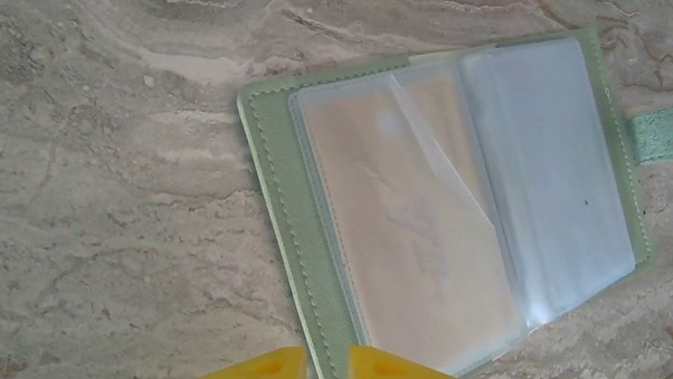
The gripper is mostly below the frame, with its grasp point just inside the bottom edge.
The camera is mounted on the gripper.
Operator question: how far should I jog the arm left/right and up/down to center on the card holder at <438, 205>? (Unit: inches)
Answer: Right by 1.5 inches, up by 0.3 inches
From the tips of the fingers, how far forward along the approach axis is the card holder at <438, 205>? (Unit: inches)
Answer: 2.6 inches
